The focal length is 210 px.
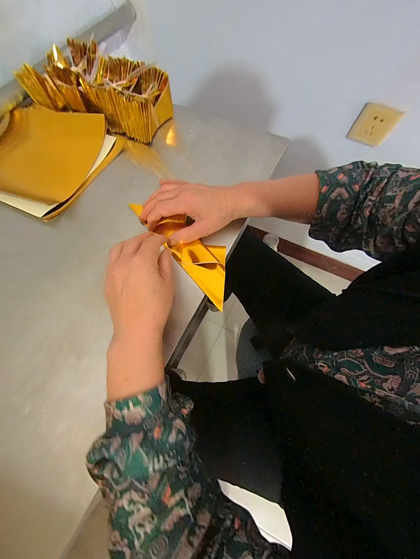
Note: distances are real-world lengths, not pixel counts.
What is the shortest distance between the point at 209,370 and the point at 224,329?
19.7 cm

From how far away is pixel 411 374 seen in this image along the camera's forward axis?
199 mm

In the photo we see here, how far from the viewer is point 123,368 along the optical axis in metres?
0.196

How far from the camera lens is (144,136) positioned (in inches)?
15.86

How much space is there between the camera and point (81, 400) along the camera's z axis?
25.5 centimetres

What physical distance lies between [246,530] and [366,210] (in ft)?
1.243

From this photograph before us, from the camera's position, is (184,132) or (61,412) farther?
(184,132)

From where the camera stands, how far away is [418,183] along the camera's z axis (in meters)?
0.251

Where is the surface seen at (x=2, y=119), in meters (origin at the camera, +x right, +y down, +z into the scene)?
(-0.434, -0.335, 0.439)

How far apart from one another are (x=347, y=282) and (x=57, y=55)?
1.299 m

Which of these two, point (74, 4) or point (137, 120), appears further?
point (74, 4)

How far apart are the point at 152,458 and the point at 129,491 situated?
2.8 centimetres

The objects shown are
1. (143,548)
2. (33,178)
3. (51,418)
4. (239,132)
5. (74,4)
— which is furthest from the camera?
(74,4)

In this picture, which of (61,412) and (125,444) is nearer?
(125,444)

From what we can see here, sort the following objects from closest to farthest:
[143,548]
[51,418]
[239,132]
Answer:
1. [143,548]
2. [51,418]
3. [239,132]

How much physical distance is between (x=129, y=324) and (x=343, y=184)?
342 millimetres

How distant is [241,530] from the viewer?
17.0 centimetres

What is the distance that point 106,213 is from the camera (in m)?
0.363

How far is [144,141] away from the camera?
0.413m

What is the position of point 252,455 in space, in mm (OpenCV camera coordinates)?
(73, 304, 362)

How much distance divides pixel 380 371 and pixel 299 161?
709 millimetres

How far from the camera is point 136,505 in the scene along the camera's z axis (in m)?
0.160

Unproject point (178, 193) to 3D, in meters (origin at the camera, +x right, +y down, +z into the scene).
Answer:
(-0.047, -0.128, 0.309)
